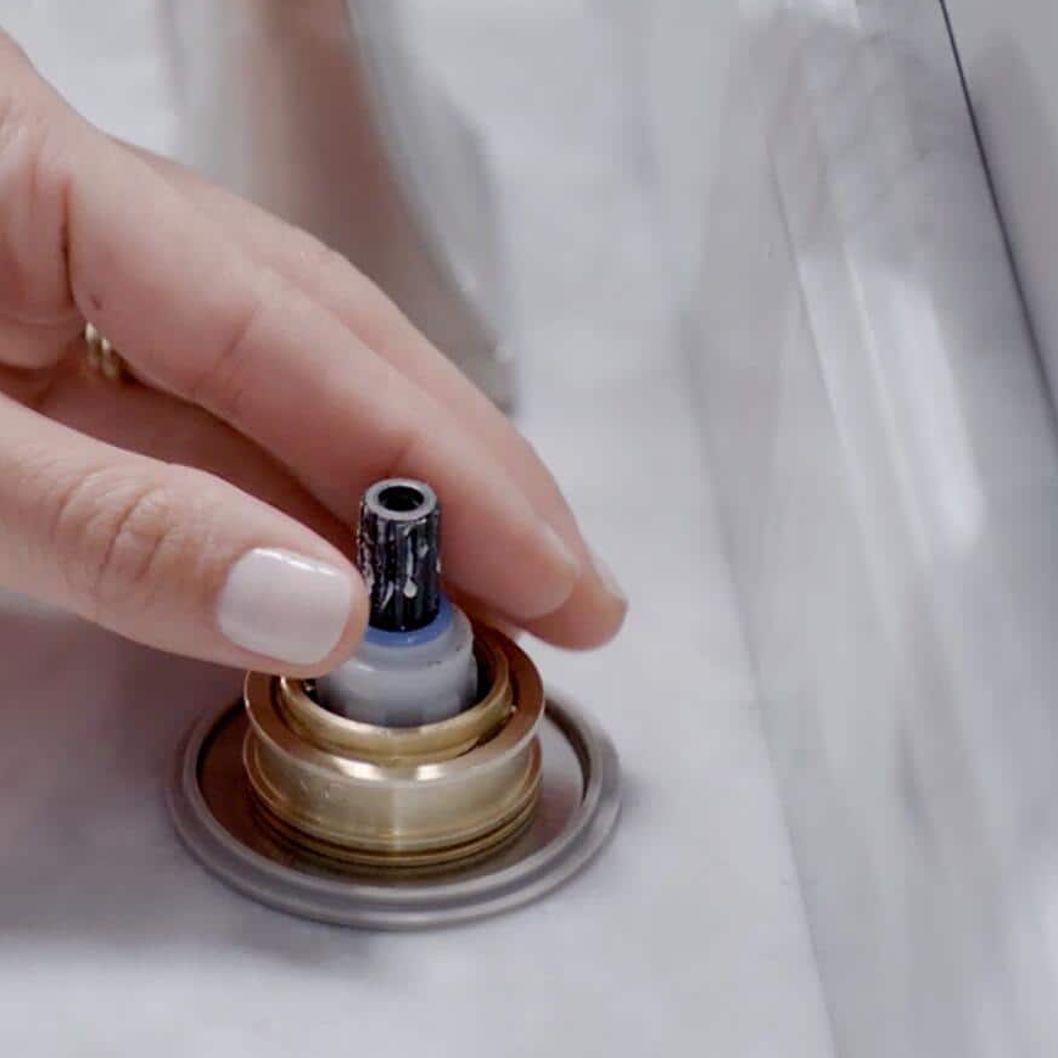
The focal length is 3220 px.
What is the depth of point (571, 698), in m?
0.41
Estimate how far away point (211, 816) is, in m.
0.39
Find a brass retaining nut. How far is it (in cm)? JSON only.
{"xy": [398, 771], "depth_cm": 37.5}
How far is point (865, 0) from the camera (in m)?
0.38
